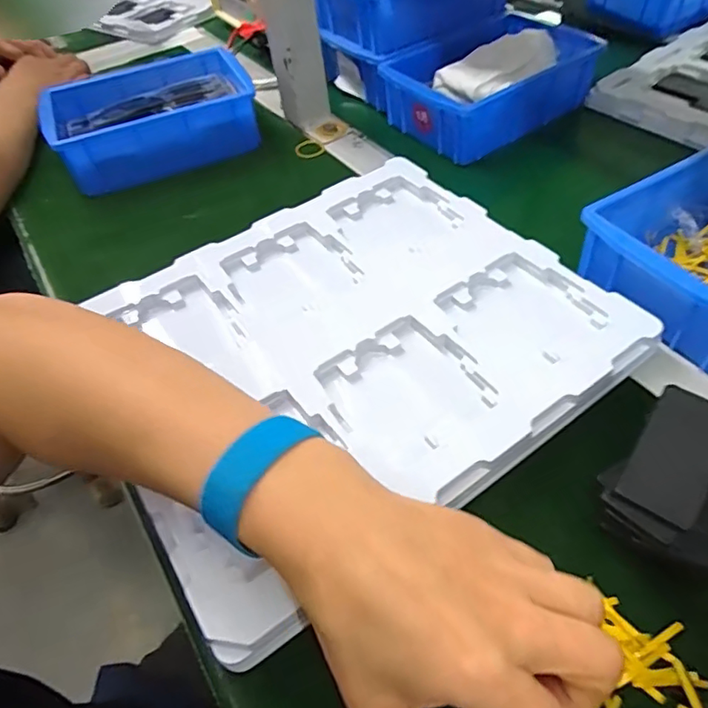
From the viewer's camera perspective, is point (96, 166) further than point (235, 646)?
Yes

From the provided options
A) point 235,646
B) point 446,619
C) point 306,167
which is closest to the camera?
point 446,619

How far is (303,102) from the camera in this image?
57.6 cm

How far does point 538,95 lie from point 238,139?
306 millimetres

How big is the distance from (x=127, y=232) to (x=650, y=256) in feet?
1.428

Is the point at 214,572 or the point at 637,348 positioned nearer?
the point at 214,572

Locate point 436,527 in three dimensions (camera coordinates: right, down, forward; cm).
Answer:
(3.4, 7.1, 22.1)

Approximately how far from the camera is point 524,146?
2.040 feet

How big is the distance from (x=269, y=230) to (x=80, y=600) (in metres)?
0.982

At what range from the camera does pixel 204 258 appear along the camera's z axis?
43.0 cm

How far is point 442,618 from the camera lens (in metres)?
0.193

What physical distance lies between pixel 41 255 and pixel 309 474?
1.336 ft

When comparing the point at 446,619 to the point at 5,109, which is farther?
the point at 5,109

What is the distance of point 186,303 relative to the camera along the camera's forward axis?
1.357ft

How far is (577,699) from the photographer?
0.692 ft

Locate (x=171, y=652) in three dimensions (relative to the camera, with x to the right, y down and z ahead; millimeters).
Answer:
(-168, 274, 505)

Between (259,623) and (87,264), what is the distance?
14.69 inches

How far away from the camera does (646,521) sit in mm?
247

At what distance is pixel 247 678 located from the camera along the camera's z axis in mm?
261

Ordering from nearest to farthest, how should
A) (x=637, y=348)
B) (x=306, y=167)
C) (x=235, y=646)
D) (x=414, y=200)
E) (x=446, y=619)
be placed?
1. (x=446, y=619)
2. (x=235, y=646)
3. (x=637, y=348)
4. (x=414, y=200)
5. (x=306, y=167)

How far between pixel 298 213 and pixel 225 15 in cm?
56.5

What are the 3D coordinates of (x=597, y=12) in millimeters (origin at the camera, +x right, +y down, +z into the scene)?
(329, -461, 709)

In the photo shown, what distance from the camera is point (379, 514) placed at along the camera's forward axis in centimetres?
21.5
